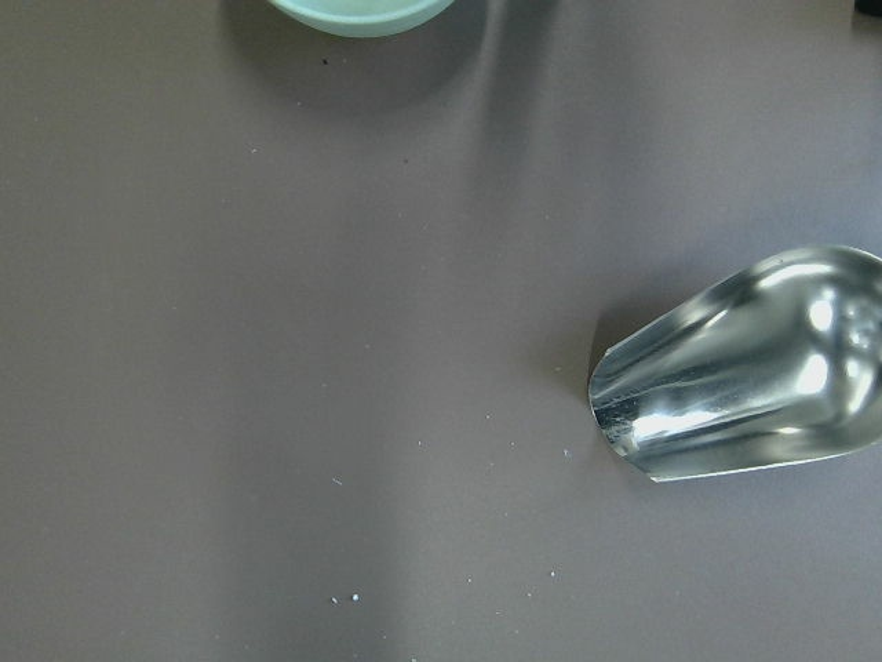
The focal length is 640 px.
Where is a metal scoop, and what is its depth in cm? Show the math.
Position in the image: (744, 364)
Edges: (727, 277), (754, 470)
Apparent size = √((754 − 727)² + (470 − 277)²) = 195 px
Real size ≈ 9.6 cm
Distance from the camera = focal length × real size / apparent size = 640 × 9.6 / 195 = 31.5 cm
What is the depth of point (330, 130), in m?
0.33
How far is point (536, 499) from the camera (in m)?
0.33
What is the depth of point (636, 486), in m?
0.33
